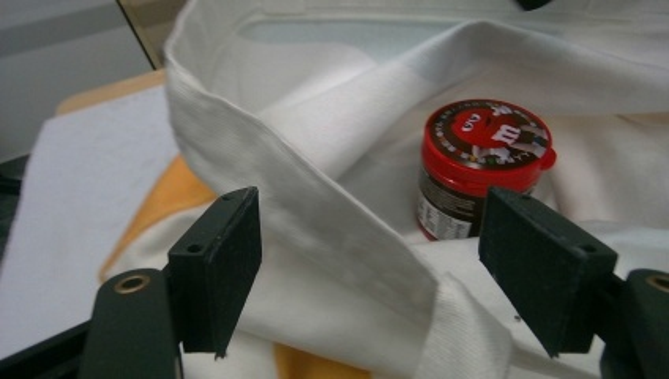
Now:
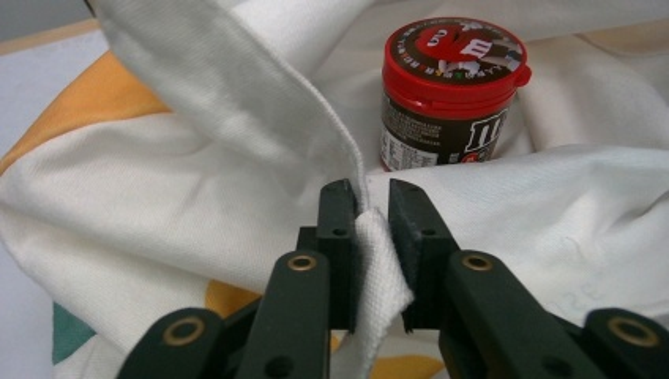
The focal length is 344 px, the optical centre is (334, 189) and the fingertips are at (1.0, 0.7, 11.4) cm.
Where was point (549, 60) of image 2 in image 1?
[577, 131]
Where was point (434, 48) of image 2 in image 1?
[469, 133]
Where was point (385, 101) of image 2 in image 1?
[424, 174]
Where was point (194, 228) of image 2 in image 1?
[262, 302]
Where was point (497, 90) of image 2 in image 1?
[525, 174]
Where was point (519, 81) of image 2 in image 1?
[546, 164]
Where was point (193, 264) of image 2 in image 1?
[264, 332]
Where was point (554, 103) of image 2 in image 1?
[581, 172]
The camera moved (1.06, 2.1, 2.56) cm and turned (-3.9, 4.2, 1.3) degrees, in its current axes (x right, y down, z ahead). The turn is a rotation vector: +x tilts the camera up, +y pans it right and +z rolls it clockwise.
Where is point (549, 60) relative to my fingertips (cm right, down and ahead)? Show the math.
Match in image 1: (577, 131)
Lens distortion: small
With the camera's turn undone = (577, 131) rotated by (3.9, -4.2, -1.3) degrees = (542, 105)
Parallax in y = 105 - 60 = 45 px
Pixels from centre = 105 - 189 = -84 px
Depth = (focal length * move down - pixels from centre * move ahead) / parallax = (344 * 2.1 - (-84) * 2.56) / 45 = (722.4 - (-215.04)) / 45 = 937.44 / 45 = 20.8 cm
Right of the camera: about 13.2 cm
Down from the camera: about -7.9 cm
From the fingertips = (right, down, depth) - fingertips = (13.2, -7.9, 20.8) - (1.0, 0.7, 11.4) = (12.2, -8.6, 9.4) cm
Between the fingers? no
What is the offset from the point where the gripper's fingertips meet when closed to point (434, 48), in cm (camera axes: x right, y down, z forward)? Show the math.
Match in image 1: (469, 133)
Lens distortion: small
With the camera's turn undone = (469, 133) rotated by (3.9, -4.2, -1.3) degrees = (441, 108)
Parallax in y = 108 - 48 = 60 px
Pixels from centre = 108 - 189 = -81 px
Depth = (focal length * move down - pixels from centre * move ahead) / parallax = (344 * 2.1 - (-81) * 2.56) / 60 = (722.4 - (-207.36)) / 60 = 929.76 / 60 = 15.5 cm
Right of the camera = (x - centre x) * depth / focal length = (434 - 334) * 15.5 / 344 = 4.5 cm
Down from the camera = (y - centre y) * depth / focal length = (48 - 189) * 15.5 / 344 = -6.4 cm
From the fingertips = (right, down, depth) - fingertips = (4.5, -6.4, 15.5) - (1.0, 0.7, 11.4) = (3.5, -7.1, 4.1) cm
Between the fingers? no
